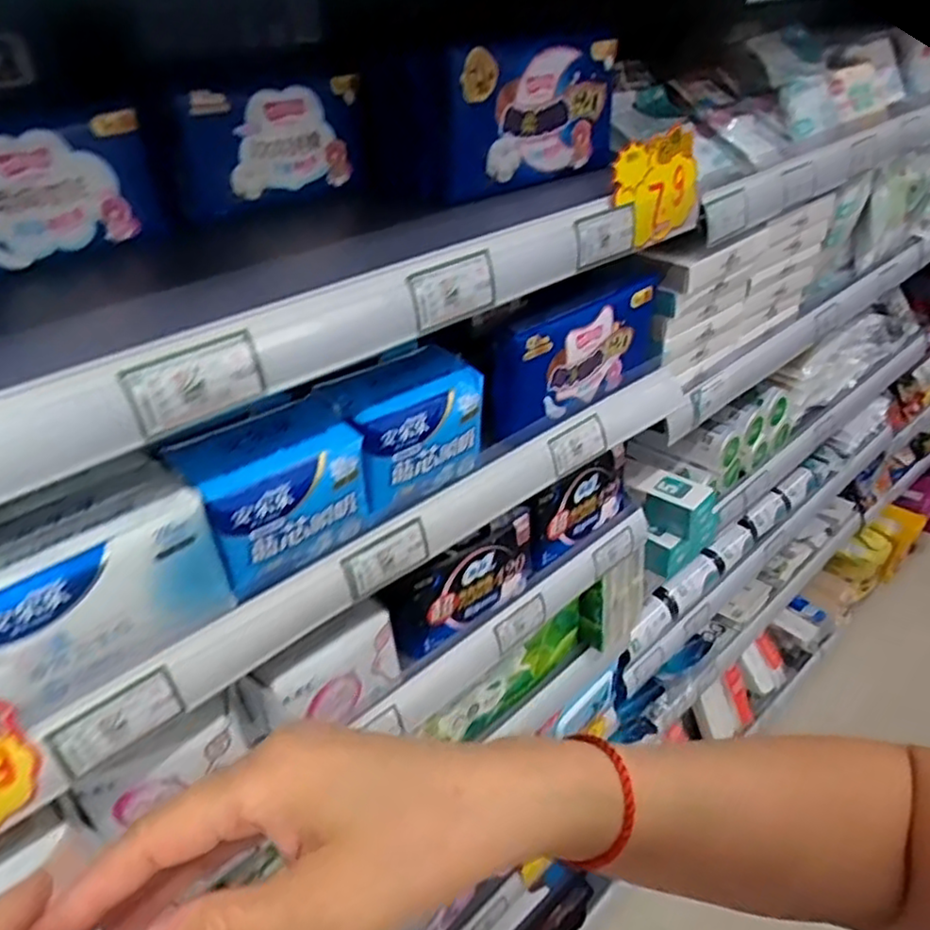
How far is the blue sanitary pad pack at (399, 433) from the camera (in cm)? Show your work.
Opposite edges: (445, 349), (372, 522)
Actual size ~ 13.3 cm
Size in the image = sqrt((445 - 372)**2 + (522 - 349)**2) = 188 px
Focal length ~ 700 px
Depth = focal length * actual size / size in the image = 700 * 13.3 / 188 = 49.5 cm
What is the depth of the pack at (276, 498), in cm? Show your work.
Opposite edges: (207, 520), (362, 438)
Actual size ~ 11.1 cm
Size in the image = sqrt((362 - 207)**2 + (520 - 438)**2) = 175 px
Depth = focal length * actual size / size in the image = 700 * 11.1 / 175 = 44.4 cm
